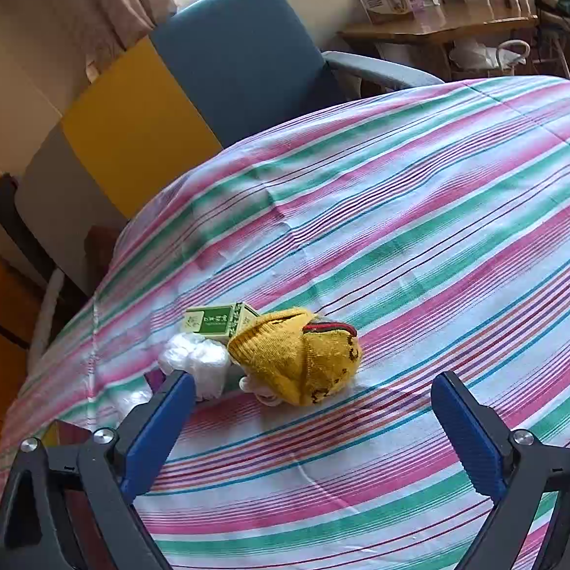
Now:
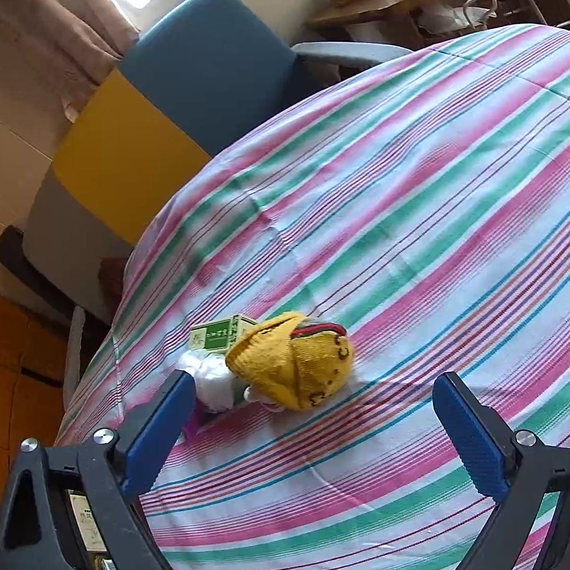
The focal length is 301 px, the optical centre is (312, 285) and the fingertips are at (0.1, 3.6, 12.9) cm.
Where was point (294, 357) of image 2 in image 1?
[305, 350]
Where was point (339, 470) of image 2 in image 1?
[328, 470]
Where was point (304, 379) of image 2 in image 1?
[311, 374]
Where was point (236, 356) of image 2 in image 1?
[242, 343]
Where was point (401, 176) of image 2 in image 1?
[420, 198]
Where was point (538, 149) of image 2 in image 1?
[551, 197]
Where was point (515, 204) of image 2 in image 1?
[525, 243]
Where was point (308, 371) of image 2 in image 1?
[317, 367]
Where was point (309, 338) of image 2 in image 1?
[323, 334]
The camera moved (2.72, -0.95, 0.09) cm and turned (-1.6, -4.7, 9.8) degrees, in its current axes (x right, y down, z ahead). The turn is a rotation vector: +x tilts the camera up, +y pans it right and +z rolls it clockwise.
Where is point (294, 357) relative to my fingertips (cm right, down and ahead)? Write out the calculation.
Same point in image 1: (305, 350)
Lens distortion: small
Corrected for the turn = (305, 350) rotated by (1.6, 4.7, -9.8) degrees = (340, 340)
Shift in x = 340 − 294 = 46 px
Pixels from centre = 340 − 312 = 28 px
Depth = (focal length × move right − pixels from centre × move ahead) ÷ shift = (301 × 2.72 − 28 × 0.09) ÷ 46 = (818.72 − 2.52) ÷ 46 = 816.2 ÷ 46 = 17.7 cm
Right of the camera = (x − centre x) × depth ÷ focal length = (294 − 312) × 17.7 ÷ 301 = -1.1 cm
Down from the camera = (y − centre y) × depth ÷ focal length = (357 − 285) × 17.7 ÷ 301 = 4.2 cm
From the fingertips = (right, down, depth) − fingertips = (-1.1, 4.2, 17.7) − (0.1, 3.6, 12.9) = (-1.2, 0.6, 4.8) cm
Between the fingers? no
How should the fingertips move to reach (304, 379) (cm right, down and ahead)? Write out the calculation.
Same point in image 1: (311, 374)
Lens distortion: small
Corrected for the turn = (311, 374) rotated by (1.6, 4.7, -9.8) degrees = (350, 362)
Shift in x = 350 − 304 = 46 px
Pixels from centre = 350 − 312 = 38 px
Depth = (focal length × move right − pixels from centre × move ahead) ÷ shift = (301 × 2.72 − 38 × 0.09) ÷ 46 = (818.72 − 3.42) ÷ 46 = 815.3 ÷ 46 = 17.7 cm
Right of the camera ≈ -0.5 cm
Down from the camera ≈ 5.7 cm
From the fingertips = (right, down, depth) − fingertips = (-0.5, 5.7, 17.7) − (0.1, 3.6, 12.9) = (-0.6, 2.1, 4.8) cm
Between the fingers? no
